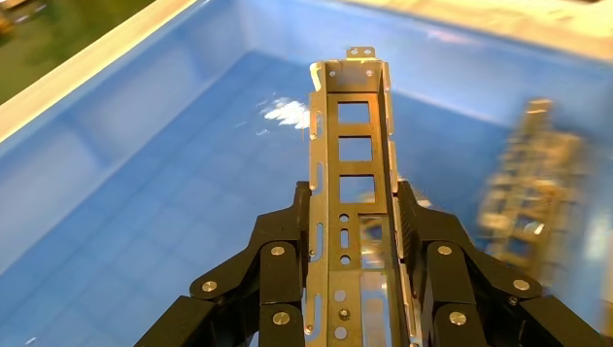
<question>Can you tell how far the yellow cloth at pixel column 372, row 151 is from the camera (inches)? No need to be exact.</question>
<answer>Not in view</answer>
<question>How far back from the lens is the blue bin at pixel column 109, row 151 (inches)? No need to be exact.</question>
<answer>Approximately 14 in</answer>
<question>From where this photo was taken, how far away is the spot at column 272, row 49 (inches)? No need to be exact.</question>
<answer>Approximately 17 in</answer>
